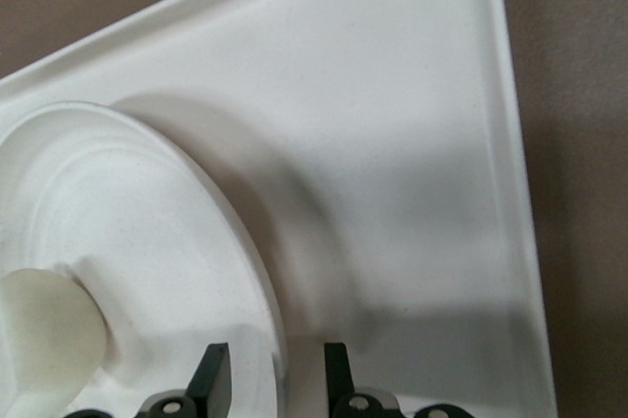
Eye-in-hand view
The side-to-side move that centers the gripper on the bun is 10.1 cm left.
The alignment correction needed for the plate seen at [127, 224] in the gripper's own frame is 6.6 cm left and 4.6 cm up.
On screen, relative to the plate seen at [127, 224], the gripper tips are lower.
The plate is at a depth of 19.8 cm.
